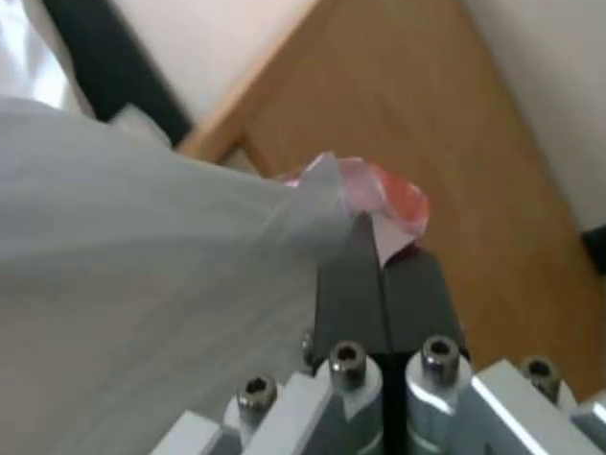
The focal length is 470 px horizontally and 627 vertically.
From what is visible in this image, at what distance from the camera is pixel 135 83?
0.791 meters

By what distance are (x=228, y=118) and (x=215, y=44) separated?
1.578ft

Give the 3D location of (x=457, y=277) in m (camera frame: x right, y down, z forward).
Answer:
(0.129, 0.031, 0.382)

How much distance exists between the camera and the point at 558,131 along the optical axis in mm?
530

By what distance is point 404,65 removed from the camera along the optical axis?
1.300ft

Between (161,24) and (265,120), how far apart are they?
536 millimetres

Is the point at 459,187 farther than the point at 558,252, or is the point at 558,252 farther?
the point at 558,252

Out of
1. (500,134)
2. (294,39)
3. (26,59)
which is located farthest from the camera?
(26,59)

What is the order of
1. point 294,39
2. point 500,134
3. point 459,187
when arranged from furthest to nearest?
point 500,134 → point 459,187 → point 294,39

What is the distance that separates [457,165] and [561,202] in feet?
0.759

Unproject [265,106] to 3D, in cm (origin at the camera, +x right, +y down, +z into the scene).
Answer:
(-2.3, -5.6, 28.8)

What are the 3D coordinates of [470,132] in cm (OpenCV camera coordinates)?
(16.5, -7.0, 44.7)

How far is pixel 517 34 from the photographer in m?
0.496

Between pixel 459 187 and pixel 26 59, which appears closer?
pixel 459 187

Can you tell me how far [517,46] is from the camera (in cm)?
50.3

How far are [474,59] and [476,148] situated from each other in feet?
0.287

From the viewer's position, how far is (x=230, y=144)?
0.273m

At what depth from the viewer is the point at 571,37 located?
47.1 cm

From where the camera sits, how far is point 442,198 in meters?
0.392

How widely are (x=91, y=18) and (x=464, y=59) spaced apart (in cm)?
59.7

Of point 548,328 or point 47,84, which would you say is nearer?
point 548,328

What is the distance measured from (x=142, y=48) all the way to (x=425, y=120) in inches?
22.29

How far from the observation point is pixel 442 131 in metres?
0.413
